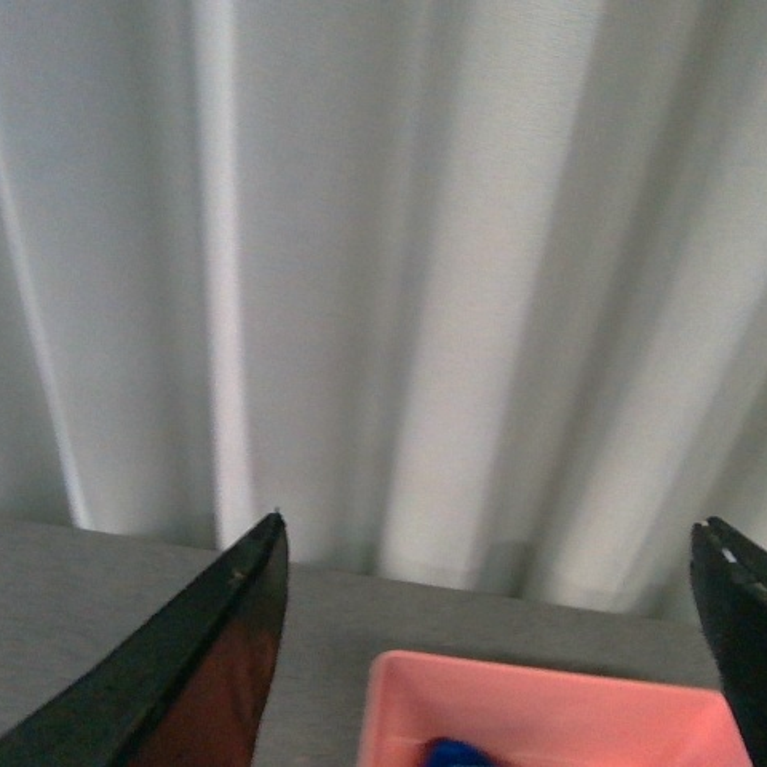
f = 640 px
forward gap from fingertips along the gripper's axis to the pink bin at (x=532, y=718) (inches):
8.0
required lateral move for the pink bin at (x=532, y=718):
right
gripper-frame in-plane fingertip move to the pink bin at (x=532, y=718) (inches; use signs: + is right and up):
(2.7, -14.5)
